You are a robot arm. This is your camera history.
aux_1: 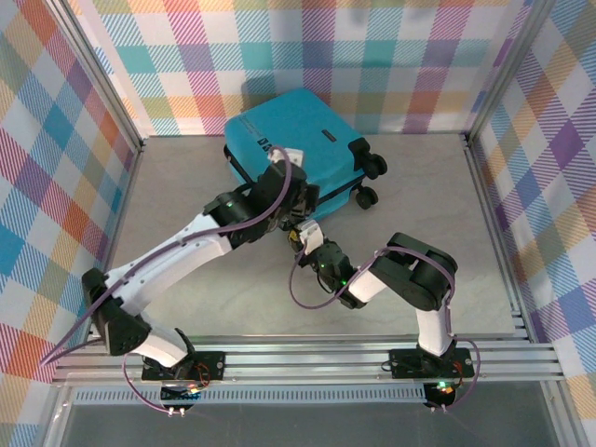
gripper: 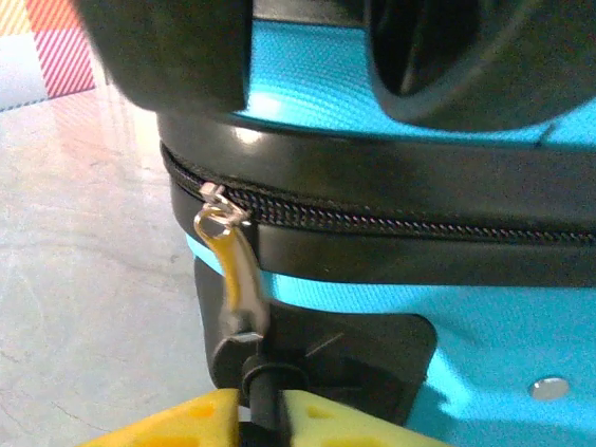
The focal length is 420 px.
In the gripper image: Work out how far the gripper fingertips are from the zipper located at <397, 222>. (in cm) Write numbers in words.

five centimetres

